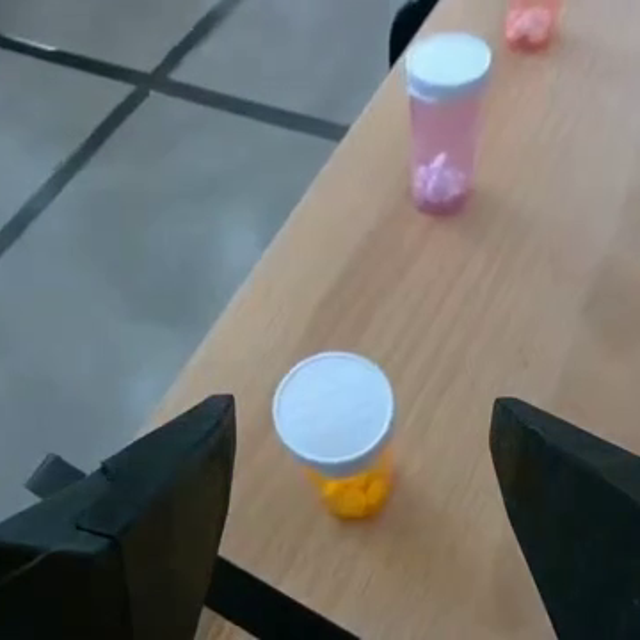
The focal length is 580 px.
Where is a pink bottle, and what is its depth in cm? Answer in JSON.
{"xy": [450, 56], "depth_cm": 17.8}
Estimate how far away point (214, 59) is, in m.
1.877
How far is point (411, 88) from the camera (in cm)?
18.1
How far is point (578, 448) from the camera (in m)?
0.082
